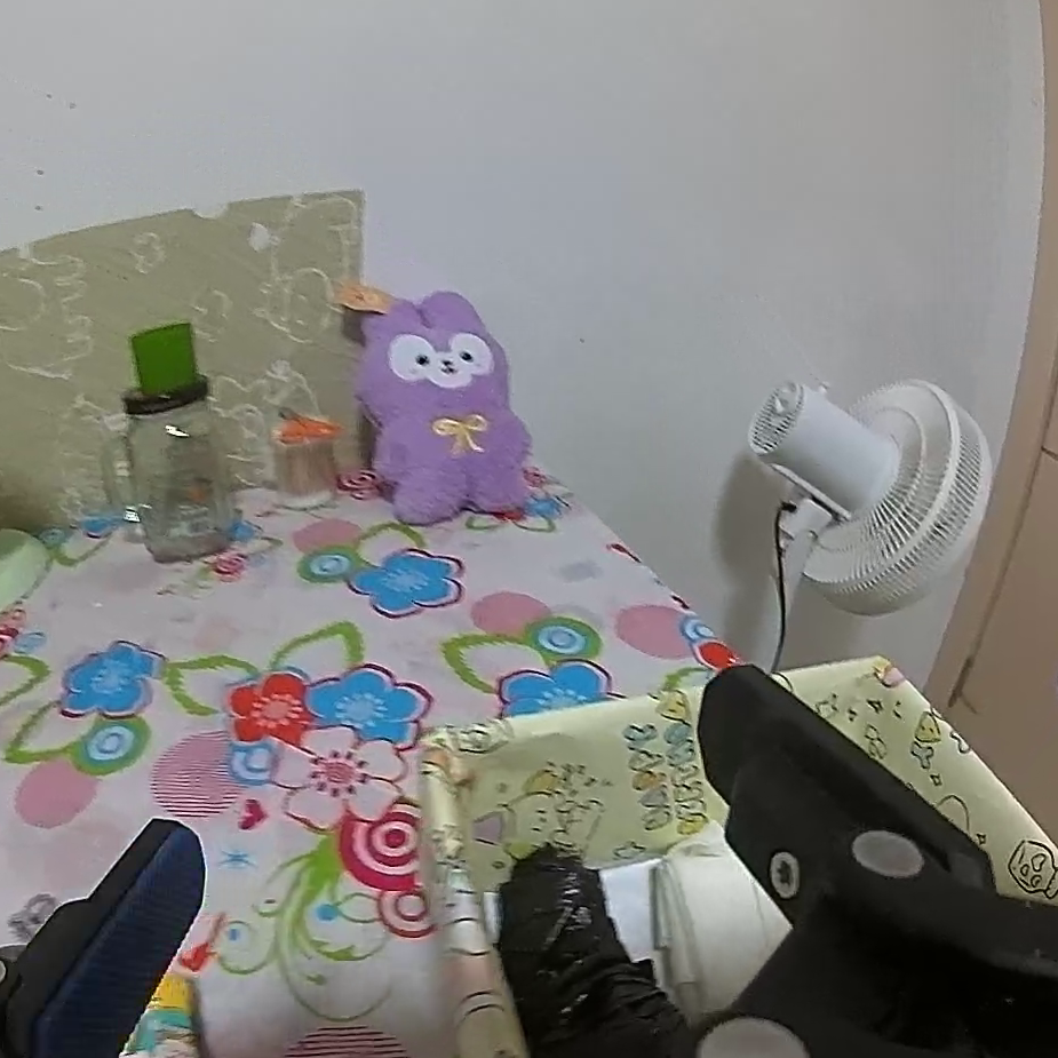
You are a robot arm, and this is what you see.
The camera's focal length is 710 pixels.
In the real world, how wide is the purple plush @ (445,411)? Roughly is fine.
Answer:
5 inches
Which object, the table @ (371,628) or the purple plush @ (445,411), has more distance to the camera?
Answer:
The purple plush
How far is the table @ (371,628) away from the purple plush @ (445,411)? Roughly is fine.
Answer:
9 inches
